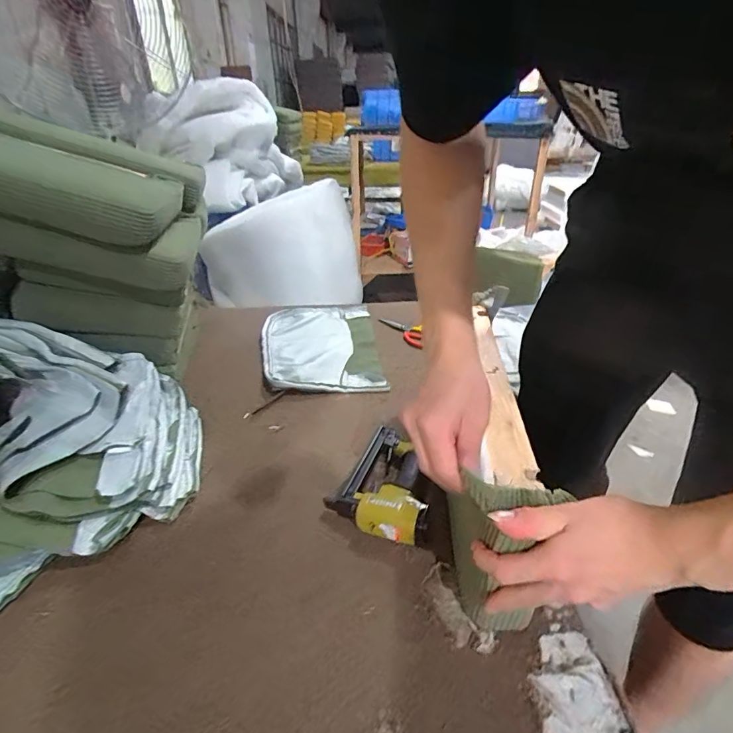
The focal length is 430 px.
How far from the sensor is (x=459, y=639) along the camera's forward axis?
440 millimetres

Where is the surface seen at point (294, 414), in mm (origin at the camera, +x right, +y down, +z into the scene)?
(-130, 87, 770)

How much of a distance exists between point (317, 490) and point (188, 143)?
63.99 inches

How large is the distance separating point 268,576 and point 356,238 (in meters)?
1.534

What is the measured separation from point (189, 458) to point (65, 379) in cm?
20.4

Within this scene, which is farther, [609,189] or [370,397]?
[370,397]

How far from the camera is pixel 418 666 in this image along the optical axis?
418 millimetres

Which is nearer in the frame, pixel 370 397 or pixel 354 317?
pixel 370 397

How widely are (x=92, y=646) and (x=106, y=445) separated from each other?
0.779ft

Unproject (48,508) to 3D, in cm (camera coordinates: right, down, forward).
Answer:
(-38.3, 17.1, 51.2)

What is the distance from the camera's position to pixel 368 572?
0.507 metres

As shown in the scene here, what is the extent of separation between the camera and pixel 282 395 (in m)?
0.808

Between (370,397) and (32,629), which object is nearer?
(32,629)

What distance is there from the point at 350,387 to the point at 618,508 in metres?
0.574

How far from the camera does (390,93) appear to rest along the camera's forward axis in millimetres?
1657

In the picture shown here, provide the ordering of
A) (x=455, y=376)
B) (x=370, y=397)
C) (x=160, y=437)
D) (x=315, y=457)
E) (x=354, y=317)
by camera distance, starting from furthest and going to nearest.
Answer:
(x=354, y=317)
(x=370, y=397)
(x=315, y=457)
(x=160, y=437)
(x=455, y=376)

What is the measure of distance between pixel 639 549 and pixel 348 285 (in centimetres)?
155.6

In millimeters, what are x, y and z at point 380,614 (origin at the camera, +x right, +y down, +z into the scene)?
(15, 269, 462)

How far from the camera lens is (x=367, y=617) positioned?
1.511ft

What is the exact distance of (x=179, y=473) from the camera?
0.609 m

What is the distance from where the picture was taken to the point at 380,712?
38.6cm

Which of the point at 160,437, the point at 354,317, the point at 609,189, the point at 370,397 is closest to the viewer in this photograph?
the point at 609,189

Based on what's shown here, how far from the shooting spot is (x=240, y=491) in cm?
62.8
